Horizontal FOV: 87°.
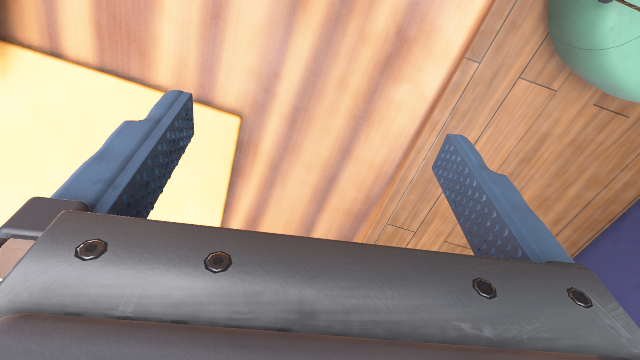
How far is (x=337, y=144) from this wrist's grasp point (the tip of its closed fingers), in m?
0.112

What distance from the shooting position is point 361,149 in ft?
0.863

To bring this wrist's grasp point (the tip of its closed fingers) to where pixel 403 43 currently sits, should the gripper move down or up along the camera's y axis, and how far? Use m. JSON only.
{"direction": "up", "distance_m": 0.067}

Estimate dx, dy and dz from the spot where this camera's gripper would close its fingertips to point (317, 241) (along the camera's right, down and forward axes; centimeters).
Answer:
(-0.1, 3.3, -8.4)

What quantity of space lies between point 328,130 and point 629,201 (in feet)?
4.486

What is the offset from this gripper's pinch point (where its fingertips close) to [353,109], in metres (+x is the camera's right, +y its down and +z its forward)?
(0.024, -0.030, 0.094)

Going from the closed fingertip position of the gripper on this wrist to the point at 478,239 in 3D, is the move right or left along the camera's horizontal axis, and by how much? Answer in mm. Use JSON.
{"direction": "right", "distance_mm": 55}

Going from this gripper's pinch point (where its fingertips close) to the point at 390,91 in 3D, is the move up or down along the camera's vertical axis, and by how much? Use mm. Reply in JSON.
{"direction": "up", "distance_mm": 41}

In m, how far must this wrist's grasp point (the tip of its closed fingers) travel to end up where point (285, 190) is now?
0.147

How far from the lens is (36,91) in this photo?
0.250 metres

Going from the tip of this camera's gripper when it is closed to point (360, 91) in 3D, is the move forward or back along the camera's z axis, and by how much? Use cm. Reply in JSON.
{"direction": "forward", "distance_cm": 8.6}

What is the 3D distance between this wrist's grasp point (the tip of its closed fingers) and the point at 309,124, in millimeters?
106

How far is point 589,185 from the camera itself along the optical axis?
111.7 centimetres

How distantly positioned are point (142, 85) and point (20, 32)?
8.7 cm

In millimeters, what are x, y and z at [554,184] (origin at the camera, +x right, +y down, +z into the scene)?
(782, 15, 1126)

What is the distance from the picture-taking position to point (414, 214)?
124.7cm

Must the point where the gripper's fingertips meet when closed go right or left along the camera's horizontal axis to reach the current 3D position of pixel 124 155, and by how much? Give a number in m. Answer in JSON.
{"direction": "left", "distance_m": 0.057}

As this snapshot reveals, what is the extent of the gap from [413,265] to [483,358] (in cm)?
1.9

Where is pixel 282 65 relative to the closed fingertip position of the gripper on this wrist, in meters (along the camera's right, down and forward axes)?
(-0.027, -0.058, 0.080)

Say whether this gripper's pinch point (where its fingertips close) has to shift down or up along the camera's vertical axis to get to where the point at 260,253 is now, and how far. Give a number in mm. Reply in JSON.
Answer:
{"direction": "down", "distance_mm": 34}
